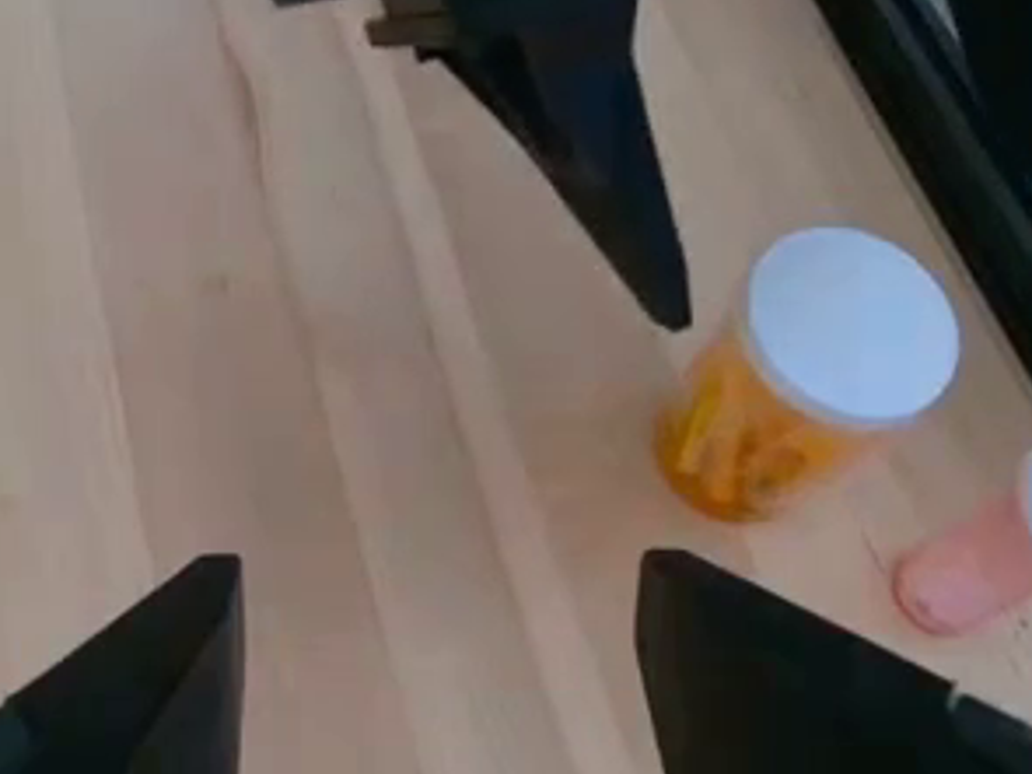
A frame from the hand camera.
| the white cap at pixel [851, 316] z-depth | 230 mm |
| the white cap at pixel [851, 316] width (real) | 44 mm |
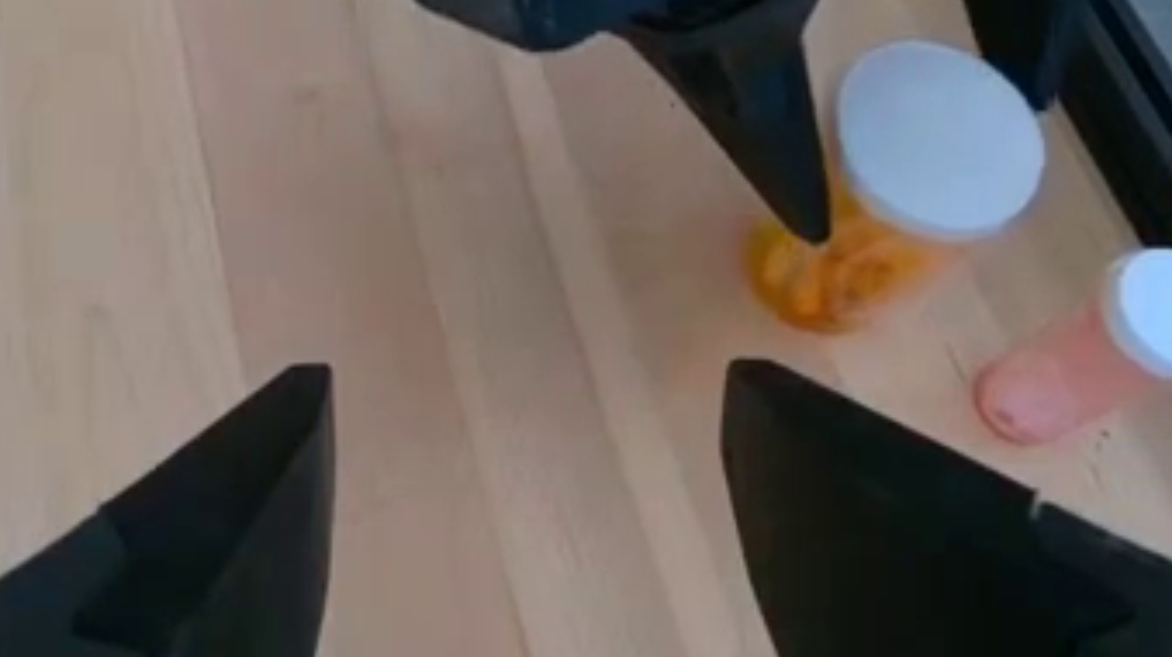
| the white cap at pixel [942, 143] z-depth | 228 mm |
